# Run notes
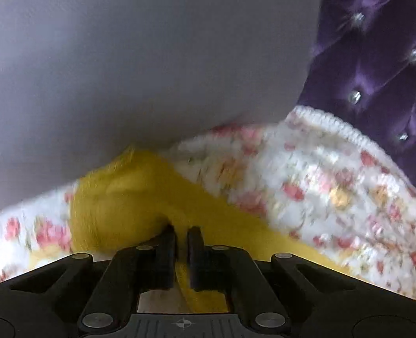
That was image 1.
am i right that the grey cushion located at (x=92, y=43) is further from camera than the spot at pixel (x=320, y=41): No
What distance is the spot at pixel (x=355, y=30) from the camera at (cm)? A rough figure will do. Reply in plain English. The spot at pixel (x=355, y=30) lies at roughly 33 cm from the camera.
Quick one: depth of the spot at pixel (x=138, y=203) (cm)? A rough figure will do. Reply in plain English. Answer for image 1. The spot at pixel (x=138, y=203) has a depth from the camera of 16 cm.
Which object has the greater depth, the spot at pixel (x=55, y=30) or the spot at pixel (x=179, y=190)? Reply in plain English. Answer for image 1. As for the spot at pixel (x=55, y=30) and the spot at pixel (x=179, y=190), the farther away is the spot at pixel (x=179, y=190).
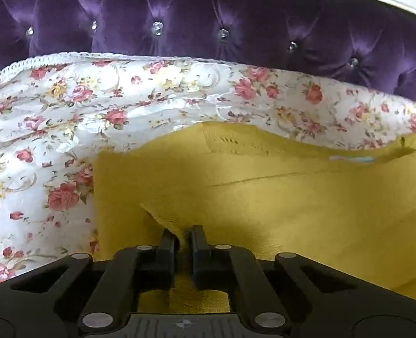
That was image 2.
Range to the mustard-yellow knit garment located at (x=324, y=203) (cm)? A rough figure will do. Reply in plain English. The mustard-yellow knit garment located at (x=324, y=203) appears at a camera distance of 18 cm.
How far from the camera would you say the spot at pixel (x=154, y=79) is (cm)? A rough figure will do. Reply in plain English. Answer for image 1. The spot at pixel (x=154, y=79) appears at a camera distance of 18 cm.
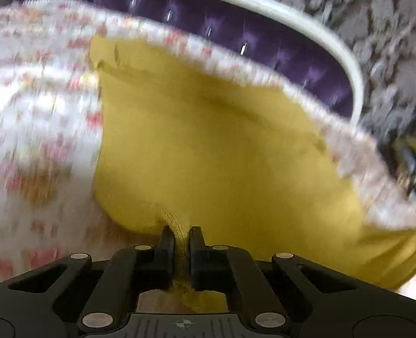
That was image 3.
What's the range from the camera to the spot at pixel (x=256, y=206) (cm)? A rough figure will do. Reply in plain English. Along the camera's viewing axis, the spot at pixel (x=256, y=206) is 29 cm out.
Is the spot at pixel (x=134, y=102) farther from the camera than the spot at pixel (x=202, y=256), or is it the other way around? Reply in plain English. Depth comparison of the spot at pixel (x=134, y=102) and the spot at pixel (x=202, y=256): the farther is the spot at pixel (x=134, y=102).
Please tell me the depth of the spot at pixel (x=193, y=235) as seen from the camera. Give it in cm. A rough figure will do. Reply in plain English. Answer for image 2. The camera sees the spot at pixel (x=193, y=235) at a depth of 13 cm.
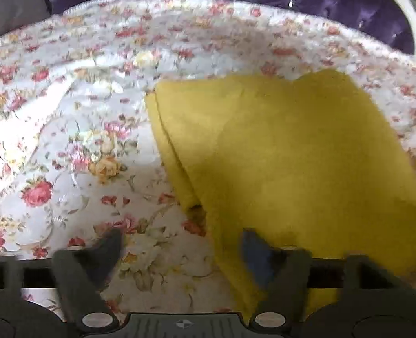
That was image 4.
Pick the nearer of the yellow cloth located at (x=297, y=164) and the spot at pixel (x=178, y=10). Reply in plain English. Between the yellow cloth located at (x=297, y=164) and the spot at pixel (x=178, y=10), the one that comes first in depth is the yellow cloth located at (x=297, y=164).
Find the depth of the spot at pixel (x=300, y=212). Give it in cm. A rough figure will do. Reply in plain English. The spot at pixel (x=300, y=212) appears at a camera distance of 17 cm.
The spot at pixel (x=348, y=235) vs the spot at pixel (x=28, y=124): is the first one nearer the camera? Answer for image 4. Yes
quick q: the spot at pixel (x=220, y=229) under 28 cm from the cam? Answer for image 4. Yes
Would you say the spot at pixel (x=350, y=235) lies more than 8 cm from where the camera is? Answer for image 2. Yes
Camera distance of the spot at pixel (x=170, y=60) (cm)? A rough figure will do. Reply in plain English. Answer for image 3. From where the picture was taken, the spot at pixel (x=170, y=60) is about 46 cm away.
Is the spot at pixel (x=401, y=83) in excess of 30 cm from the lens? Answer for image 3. Yes
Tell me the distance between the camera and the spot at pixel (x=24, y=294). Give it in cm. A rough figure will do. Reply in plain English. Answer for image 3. The depth of the spot at pixel (x=24, y=294) is 6 cm.
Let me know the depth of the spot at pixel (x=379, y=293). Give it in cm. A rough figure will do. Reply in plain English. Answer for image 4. Looking through the camera, the spot at pixel (x=379, y=293) is about 7 cm away.
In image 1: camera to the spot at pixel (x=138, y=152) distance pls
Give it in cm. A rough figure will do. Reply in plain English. The spot at pixel (x=138, y=152) appears at a camera distance of 20 cm.
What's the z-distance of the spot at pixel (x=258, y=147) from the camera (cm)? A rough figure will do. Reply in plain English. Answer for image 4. Measured from the camera, the spot at pixel (x=258, y=147) is 20 cm away.
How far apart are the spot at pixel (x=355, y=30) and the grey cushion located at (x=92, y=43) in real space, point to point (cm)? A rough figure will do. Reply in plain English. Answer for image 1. The distance of the spot at pixel (x=355, y=30) from the grey cushion located at (x=92, y=43) is about 34 cm.
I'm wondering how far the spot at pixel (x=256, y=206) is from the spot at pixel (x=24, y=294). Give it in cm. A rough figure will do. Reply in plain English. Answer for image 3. In the real scene, the spot at pixel (x=24, y=294) and the spot at pixel (x=256, y=206) are separated by 24 cm, point to point.
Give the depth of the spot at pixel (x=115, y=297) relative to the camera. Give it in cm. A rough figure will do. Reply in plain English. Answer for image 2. The z-distance from the camera to the spot at pixel (x=115, y=297) is 7 cm.
